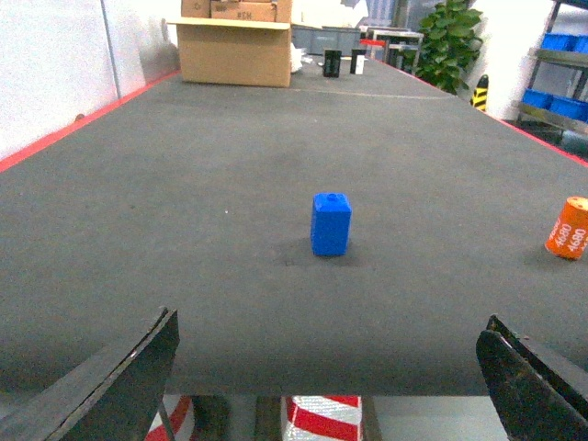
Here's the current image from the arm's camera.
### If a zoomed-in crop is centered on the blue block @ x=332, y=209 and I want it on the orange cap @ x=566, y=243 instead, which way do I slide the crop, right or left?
right

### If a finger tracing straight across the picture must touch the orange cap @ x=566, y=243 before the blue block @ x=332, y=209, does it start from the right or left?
right

